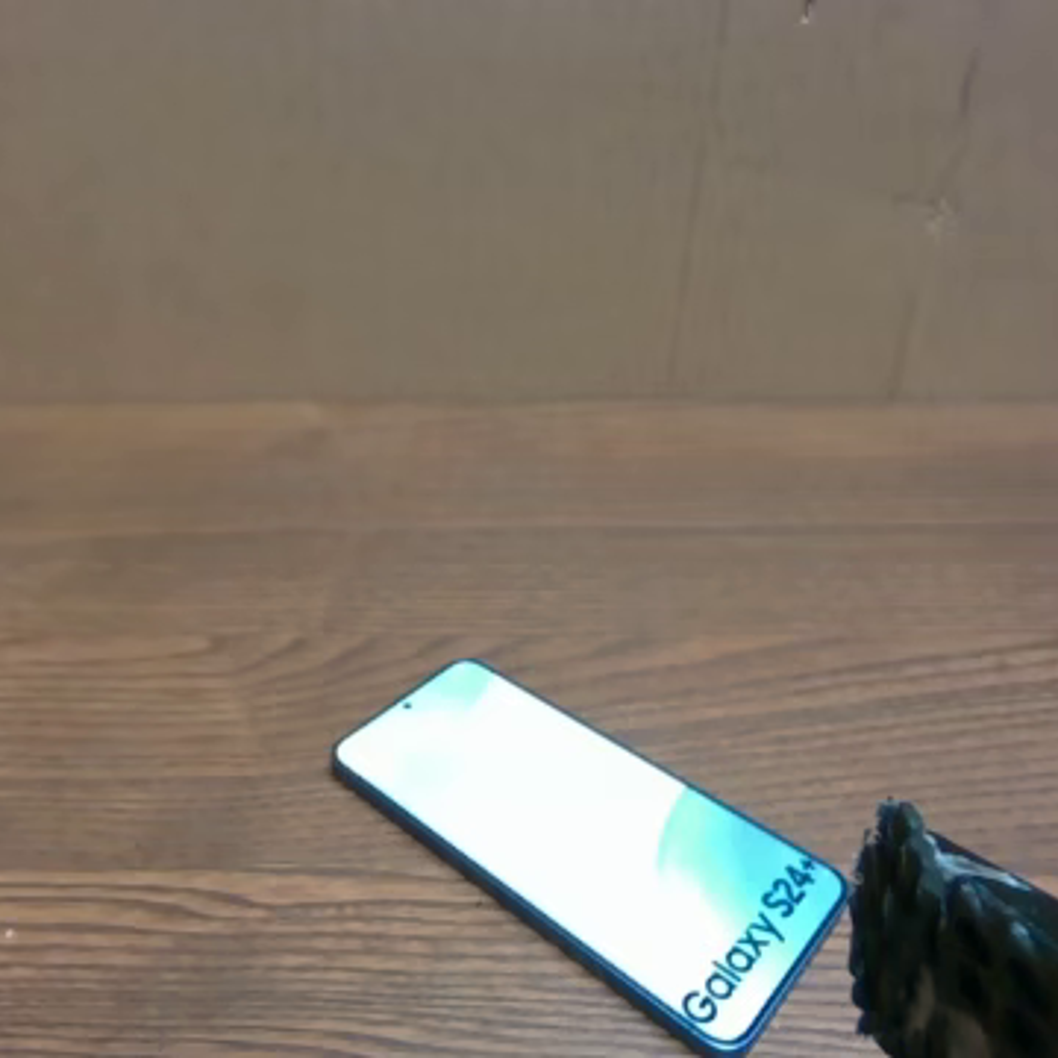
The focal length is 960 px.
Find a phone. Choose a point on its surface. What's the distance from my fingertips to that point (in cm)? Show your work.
Where the fingertips would meet: at (410, 869), depth ≈ 9.5 cm
Phone: at (689, 906), depth ≈ 27.9 cm
Ahead = object depth - fingertip depth = 27.9 - 9.5 = 18.4 cm
Right of the fingertips ≈ 8.0 cm
Down from the fingertips ≈ 7.6 cm
Straight-line distance = sqrt(ahead^2 + right^2 + down^2) = sqrt(18.4^2 + 8.0^2 + 7.6^2) = 21.5 cm
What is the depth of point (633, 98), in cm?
53.8
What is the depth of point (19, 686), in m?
0.379
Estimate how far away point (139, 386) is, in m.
0.625
